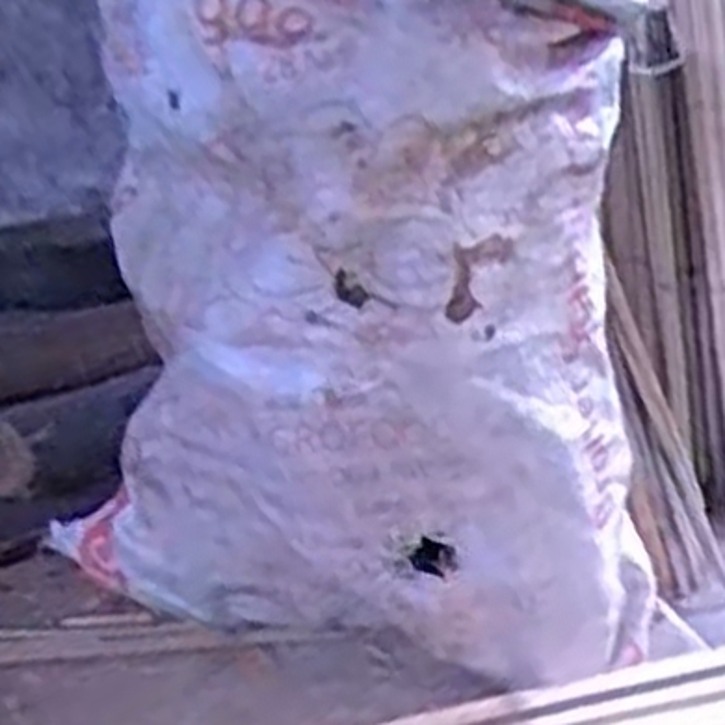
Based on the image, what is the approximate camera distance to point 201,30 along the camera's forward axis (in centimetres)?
103.6

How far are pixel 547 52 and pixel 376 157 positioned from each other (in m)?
0.189

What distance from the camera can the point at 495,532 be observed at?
1107mm

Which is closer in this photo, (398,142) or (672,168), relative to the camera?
(398,142)

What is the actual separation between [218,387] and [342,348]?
0.324 ft

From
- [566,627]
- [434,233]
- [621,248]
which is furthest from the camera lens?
[621,248]

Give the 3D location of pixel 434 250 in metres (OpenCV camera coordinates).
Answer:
(0.048, -0.074, 0.990)

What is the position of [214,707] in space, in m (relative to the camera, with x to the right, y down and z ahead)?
(-0.124, 0.290, 1.239)

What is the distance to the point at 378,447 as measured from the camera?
3.472 ft

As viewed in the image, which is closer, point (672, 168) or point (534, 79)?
point (534, 79)

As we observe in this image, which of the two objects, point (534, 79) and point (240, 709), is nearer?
point (534, 79)

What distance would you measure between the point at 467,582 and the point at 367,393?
7.48 inches

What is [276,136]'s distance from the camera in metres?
1.054

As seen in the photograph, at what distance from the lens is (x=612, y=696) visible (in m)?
1.106

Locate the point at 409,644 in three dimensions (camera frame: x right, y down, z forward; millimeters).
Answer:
(37, 222, 1161)

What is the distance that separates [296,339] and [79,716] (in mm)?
423

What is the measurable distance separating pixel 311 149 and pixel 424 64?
10.5 cm

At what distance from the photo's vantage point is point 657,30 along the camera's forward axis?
3.691ft

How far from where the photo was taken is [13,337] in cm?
163.5

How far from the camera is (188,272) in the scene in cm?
113.8

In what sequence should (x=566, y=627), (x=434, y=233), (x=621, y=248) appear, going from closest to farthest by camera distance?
(x=434, y=233) → (x=566, y=627) → (x=621, y=248)

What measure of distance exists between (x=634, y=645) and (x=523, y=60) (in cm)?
47.5

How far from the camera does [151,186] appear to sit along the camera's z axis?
4.071 ft
